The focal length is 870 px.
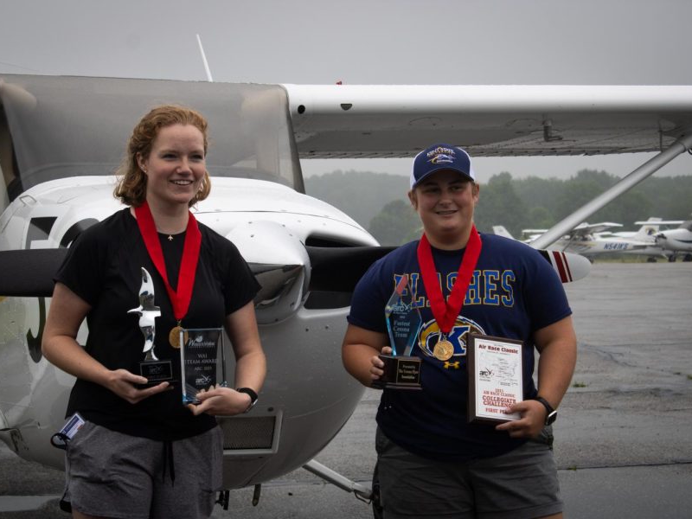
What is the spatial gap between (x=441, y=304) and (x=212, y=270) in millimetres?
629

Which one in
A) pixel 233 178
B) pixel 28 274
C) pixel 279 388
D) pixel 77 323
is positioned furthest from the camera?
pixel 233 178

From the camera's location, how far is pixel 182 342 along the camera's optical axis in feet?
7.17

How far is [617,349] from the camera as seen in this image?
11.7 m

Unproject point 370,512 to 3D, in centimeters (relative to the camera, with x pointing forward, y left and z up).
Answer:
(493, -14, -143)

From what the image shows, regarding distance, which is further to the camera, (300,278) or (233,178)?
(233,178)

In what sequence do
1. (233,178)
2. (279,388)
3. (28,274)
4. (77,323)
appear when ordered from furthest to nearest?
(233,178)
(279,388)
(28,274)
(77,323)

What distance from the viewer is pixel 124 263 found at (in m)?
2.23

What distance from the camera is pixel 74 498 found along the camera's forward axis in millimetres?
2183

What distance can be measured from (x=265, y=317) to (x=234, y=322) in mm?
510

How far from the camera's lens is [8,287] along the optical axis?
8.73 feet

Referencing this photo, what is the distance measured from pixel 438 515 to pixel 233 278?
0.87 meters

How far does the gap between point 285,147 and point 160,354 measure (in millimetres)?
2303

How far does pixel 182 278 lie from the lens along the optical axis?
2.24 metres

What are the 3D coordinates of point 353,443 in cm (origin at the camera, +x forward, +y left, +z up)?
(650, -5, -137)

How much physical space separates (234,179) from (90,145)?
0.68 metres

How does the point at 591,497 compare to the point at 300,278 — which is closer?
the point at 300,278

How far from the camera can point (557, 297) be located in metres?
2.45

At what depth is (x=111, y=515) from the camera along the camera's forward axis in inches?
84.8

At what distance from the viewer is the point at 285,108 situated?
4.58m

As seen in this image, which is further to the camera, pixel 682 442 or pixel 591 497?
pixel 682 442

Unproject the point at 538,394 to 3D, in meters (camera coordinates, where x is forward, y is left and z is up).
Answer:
(2.42, -0.53, -0.37)

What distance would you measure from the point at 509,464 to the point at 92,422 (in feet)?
3.64
